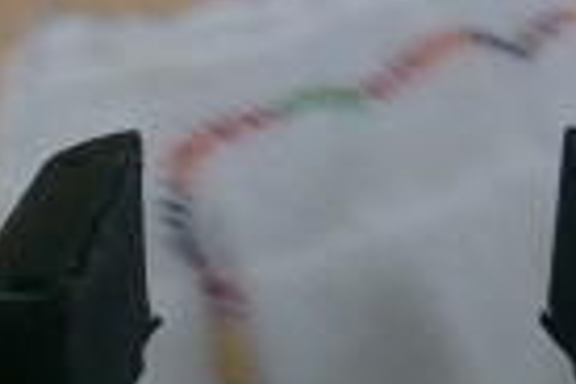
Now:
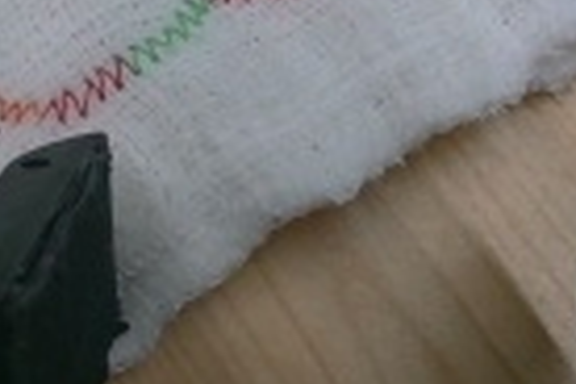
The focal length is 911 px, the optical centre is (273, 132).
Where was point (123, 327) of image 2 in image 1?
on the gripper
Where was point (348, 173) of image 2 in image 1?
moved
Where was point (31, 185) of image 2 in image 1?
on the gripper
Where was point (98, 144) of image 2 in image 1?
on the gripper
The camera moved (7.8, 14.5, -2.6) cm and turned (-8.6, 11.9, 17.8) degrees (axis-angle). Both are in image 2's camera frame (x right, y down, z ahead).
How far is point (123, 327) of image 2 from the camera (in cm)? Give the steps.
Match in image 1: it moves with the camera, so can't triangulate
Estimated depth ≈ 10.0 cm
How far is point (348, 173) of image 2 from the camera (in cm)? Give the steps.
Match in image 1: it moved, so can't triangulate
Estimated depth ≈ 11.4 cm
